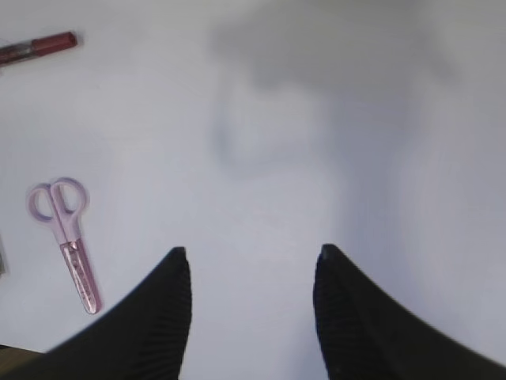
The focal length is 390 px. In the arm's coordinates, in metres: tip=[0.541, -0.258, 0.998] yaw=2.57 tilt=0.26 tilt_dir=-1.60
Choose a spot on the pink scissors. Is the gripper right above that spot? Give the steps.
Pink scissors: pixel (67, 237)
Where the gripper would land: (280, 156)
Error right in the picture ≈ -0.187 m
Error up in the picture ≈ -0.074 m
Picture right, in the arm's axes = (cos(yaw), sin(yaw)) = (cos(2.57), sin(2.57)) = (-0.841, 0.541)
Picture up, in the arm's axes = (-sin(yaw), cos(yaw)) = (-0.541, -0.841)
Move = error right · picture right + error up · picture up = -0.187 · (-0.841, 0.541) + (-0.074) · (-0.541, -0.841) = (0.197, -0.039) m
New position = tip + move = (0.541, -0.258) + (0.197, -0.039) = (0.738, -0.297) m
Length of the move = √(0.197² + (-0.039)²) = 0.201 m
Lined up (within 0.02 m)? 0.201 ≥ 0.02, so no
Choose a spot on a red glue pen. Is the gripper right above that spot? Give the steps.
Red glue pen: pixel (39, 46)
Where the gripper would land: (280, 156)
Error right in the picture ≈ -0.197 m
Error up in the picture ≈ 0.088 m
Picture right, in the arm's axes = (cos(yaw), sin(yaw)) = (cos(2.57), sin(2.57)) = (-0.841, 0.541)
Picture up, in the arm's axes = (-sin(yaw), cos(yaw)) = (-0.541, -0.841)
Move = error right · picture right + error up · picture up = -0.197 · (-0.841, 0.541) + 0.088 · (-0.541, -0.841) = (0.118, -0.181) m
New position = tip + move = (0.541, -0.258) + (0.118, -0.181) = (0.659, -0.439) m
Length of the move = √(0.118² + (-0.181)²) = 0.216 m
Lined up (within 0.02 m)? 0.216 ≥ 0.02, so no
